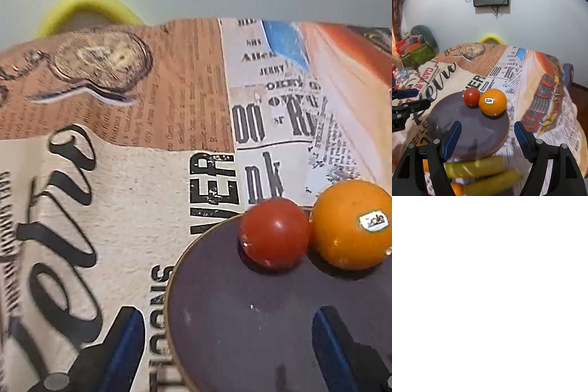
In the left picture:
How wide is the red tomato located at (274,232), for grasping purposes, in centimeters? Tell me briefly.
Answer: About 5.0 cm.
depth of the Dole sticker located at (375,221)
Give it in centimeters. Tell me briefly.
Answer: About 22.2 cm.
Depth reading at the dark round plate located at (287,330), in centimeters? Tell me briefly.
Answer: 21.6 cm, roughly.
